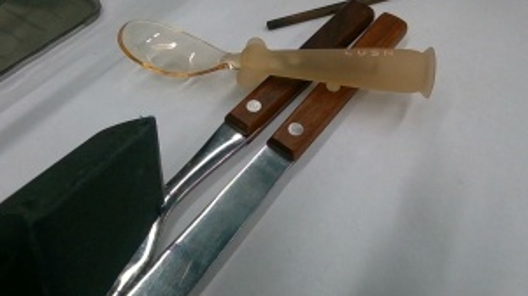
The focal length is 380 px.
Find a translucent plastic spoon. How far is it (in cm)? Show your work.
Pixel: (176, 55)
Edges: (120, 46), (433, 75)
Size in the image = sqrt((433 - 120)^2 + (75 - 46)^2) = 314 px
True size ≈ 12.7 cm
Distance = focal length * true size / size in the image = 380 * 12.7 / 314 = 15.4 cm
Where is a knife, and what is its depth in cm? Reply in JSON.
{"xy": [167, 284], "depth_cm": 11.5}
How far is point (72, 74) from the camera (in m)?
0.168
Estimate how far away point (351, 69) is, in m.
0.151
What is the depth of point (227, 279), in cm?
11.9
